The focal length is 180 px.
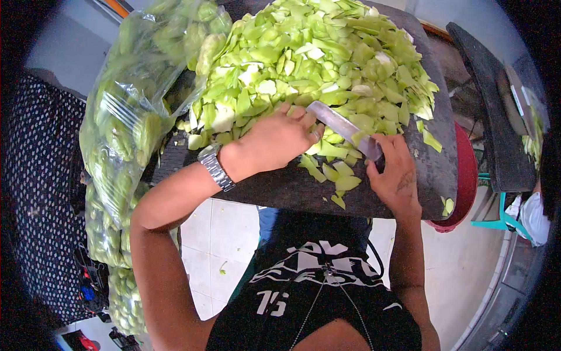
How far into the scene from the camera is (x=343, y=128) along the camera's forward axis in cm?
34.0

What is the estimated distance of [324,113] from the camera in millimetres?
349

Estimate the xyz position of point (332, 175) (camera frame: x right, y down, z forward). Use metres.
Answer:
(0.106, 0.001, 0.350)

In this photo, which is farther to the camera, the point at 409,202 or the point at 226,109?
the point at 226,109

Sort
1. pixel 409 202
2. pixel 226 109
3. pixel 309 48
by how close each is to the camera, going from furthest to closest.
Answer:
pixel 226 109, pixel 309 48, pixel 409 202

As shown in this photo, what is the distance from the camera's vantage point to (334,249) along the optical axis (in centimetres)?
37.9

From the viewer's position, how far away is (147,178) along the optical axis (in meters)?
0.412

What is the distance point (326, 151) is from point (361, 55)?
0.793ft

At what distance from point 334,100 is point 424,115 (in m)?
0.231

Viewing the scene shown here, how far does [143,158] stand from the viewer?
0.330m

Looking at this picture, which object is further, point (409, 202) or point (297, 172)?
point (297, 172)

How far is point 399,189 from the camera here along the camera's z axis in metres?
0.247

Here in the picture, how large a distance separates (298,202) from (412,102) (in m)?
0.357

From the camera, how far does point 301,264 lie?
306 mm

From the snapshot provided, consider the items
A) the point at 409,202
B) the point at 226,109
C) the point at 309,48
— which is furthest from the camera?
the point at 226,109

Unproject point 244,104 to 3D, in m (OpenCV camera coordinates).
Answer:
(-0.075, -0.151, 0.368)

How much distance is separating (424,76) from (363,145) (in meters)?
0.296

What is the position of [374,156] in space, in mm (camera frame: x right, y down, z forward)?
(195, -36, 333)

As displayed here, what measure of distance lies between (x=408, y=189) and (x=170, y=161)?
539 mm

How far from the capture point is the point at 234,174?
0.246 meters

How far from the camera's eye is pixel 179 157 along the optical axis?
419mm

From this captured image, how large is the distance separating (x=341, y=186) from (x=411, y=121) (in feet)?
0.788
